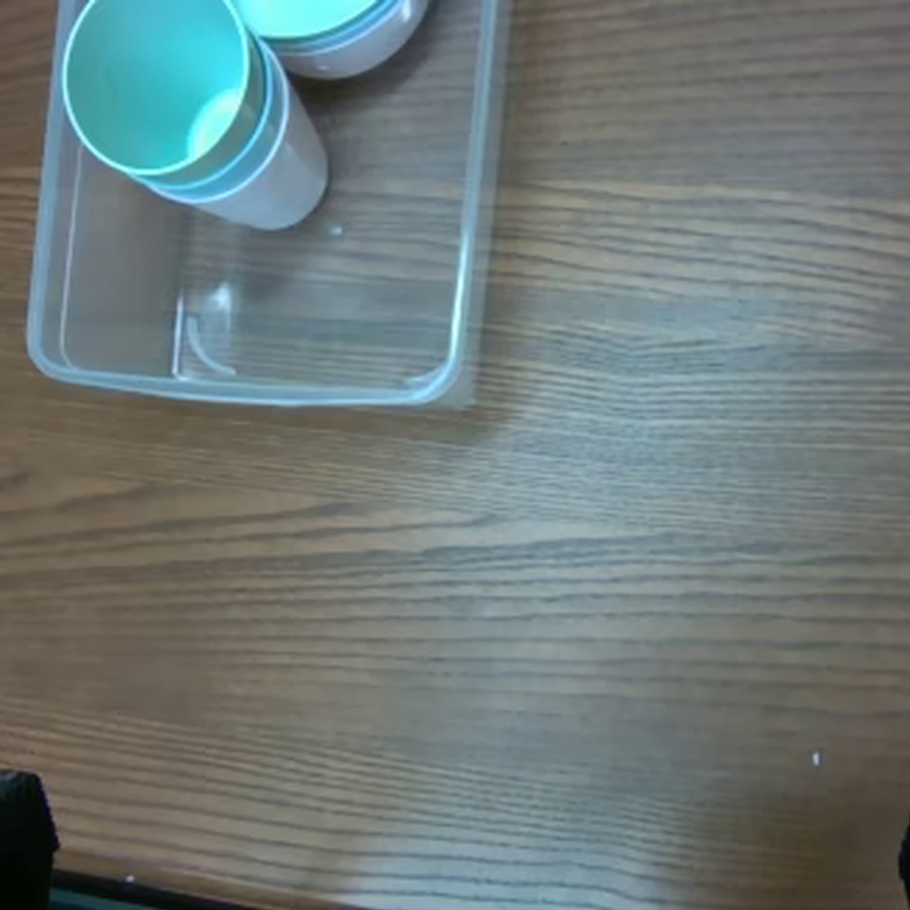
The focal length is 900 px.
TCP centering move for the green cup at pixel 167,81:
left by 125 mm, up by 73 mm
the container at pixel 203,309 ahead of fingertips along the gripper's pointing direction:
389 mm
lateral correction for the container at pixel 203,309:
left by 137 mm
